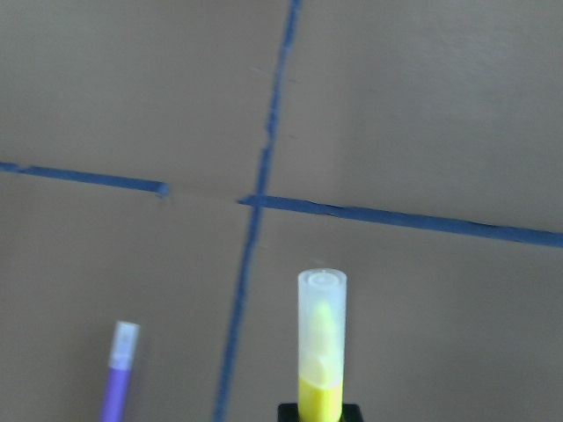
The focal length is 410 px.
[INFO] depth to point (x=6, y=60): 46.6 centimeters
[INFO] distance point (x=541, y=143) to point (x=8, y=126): 50.9 centimeters
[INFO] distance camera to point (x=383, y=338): 28.8 centimeters
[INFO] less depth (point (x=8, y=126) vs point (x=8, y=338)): point (x=8, y=338)
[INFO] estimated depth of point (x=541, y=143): 28.4 centimeters
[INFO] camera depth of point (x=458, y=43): 31.5 centimeters
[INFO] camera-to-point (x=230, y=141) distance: 35.7 centimeters
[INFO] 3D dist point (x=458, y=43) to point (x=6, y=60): 48.1 centimeters
